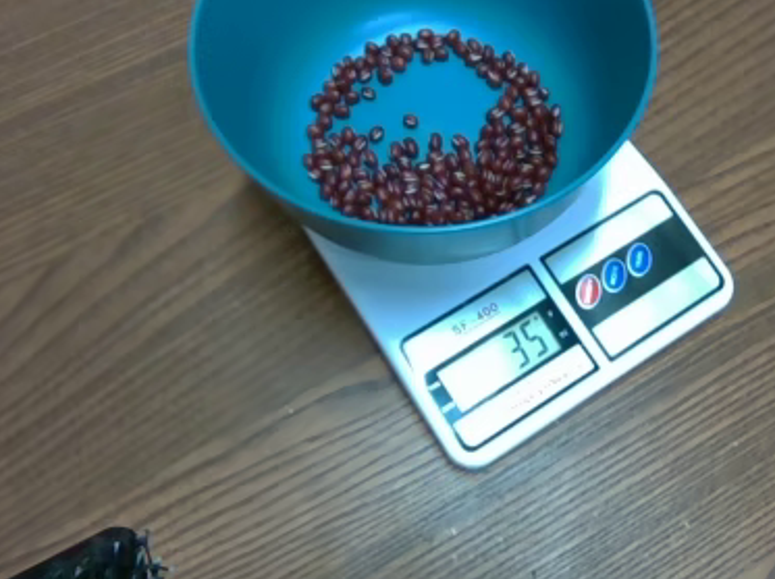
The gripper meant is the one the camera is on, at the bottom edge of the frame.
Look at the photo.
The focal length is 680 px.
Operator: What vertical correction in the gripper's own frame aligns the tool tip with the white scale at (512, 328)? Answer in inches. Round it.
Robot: 2 inches down.
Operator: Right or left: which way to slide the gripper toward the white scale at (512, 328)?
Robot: Right.
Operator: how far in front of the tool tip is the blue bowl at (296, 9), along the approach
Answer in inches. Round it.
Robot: 10 inches.
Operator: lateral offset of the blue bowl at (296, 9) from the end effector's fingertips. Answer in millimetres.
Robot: 78 millimetres left.
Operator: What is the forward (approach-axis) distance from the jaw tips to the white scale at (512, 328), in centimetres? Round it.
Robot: 19 centimetres.
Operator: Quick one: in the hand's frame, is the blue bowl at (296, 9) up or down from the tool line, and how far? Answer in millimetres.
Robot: 69 millimetres up.
